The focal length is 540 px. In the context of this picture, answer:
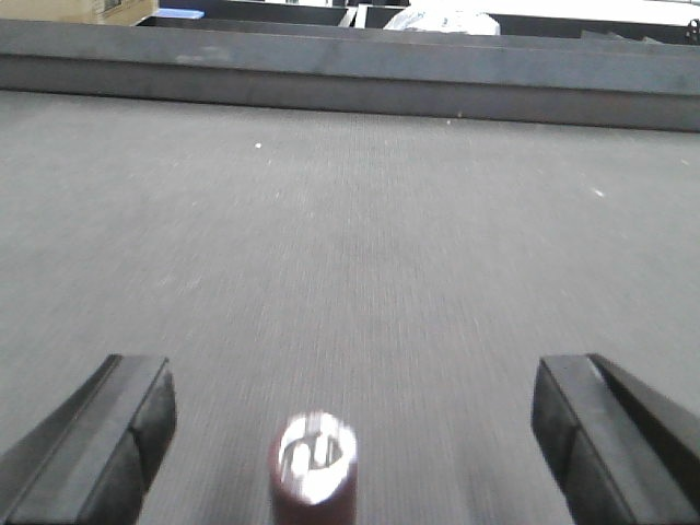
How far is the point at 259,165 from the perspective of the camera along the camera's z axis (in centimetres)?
47.3

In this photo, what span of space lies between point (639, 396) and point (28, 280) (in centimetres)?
32.0

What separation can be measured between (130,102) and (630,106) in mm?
538

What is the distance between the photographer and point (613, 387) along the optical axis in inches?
4.10

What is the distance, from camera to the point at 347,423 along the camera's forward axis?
23.7cm

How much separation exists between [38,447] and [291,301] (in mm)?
223

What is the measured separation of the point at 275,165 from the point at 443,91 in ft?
0.729

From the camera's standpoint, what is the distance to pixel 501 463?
8.82 inches

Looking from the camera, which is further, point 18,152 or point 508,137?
point 508,137

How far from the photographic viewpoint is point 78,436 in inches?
3.62

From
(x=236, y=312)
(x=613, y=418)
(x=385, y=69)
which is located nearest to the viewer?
(x=613, y=418)

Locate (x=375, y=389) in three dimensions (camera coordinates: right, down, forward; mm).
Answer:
(13, 68, 256)

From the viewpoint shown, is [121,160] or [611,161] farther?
[611,161]

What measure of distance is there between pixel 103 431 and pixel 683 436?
0.309 ft

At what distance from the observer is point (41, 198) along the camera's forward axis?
399 millimetres

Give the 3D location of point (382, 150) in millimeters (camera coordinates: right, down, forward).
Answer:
(32, -92, 515)

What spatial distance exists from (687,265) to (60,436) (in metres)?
0.396

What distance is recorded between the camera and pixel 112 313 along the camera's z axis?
293 mm

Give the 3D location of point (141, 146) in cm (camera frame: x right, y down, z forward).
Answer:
(-18.7, -9.1, 49.2)

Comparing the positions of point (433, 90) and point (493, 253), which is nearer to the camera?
point (493, 253)

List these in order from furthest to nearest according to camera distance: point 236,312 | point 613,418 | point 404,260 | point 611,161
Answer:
1. point 611,161
2. point 404,260
3. point 236,312
4. point 613,418

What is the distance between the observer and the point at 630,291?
341 millimetres

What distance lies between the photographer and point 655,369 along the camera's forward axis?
0.280 meters
